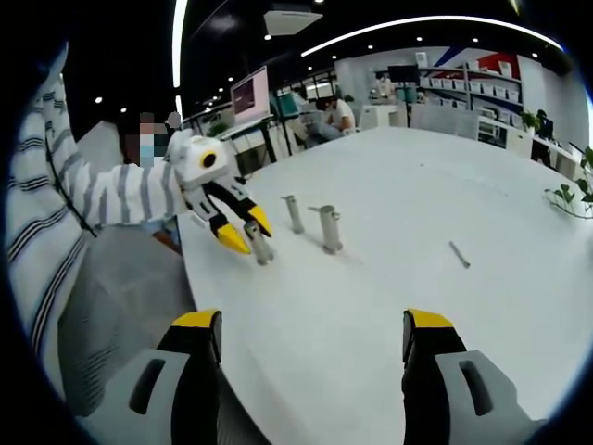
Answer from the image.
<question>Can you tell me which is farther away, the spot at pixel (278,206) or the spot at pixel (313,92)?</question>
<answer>spot at pixel (313,92)</answer>
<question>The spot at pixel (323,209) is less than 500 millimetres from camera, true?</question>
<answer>Yes</answer>
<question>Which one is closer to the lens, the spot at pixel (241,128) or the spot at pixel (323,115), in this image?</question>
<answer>spot at pixel (241,128)</answer>
